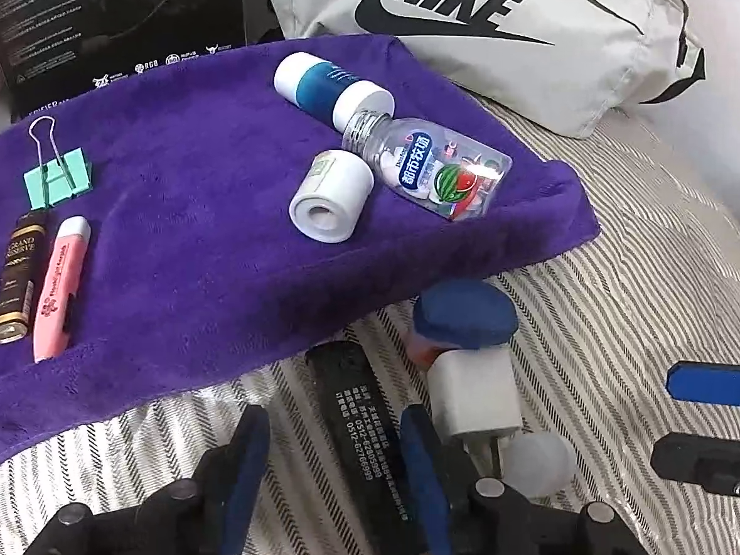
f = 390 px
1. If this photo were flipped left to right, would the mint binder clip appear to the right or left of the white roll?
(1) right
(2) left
1
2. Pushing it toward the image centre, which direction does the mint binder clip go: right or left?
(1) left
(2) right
2
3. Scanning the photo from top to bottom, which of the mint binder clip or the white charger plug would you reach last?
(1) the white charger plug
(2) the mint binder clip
1
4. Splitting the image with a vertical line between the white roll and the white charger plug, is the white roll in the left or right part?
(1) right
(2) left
2
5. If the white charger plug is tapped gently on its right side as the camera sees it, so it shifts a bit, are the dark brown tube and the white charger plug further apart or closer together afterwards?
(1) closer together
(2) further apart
1
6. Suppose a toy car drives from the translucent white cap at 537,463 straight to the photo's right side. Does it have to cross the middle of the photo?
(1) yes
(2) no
2
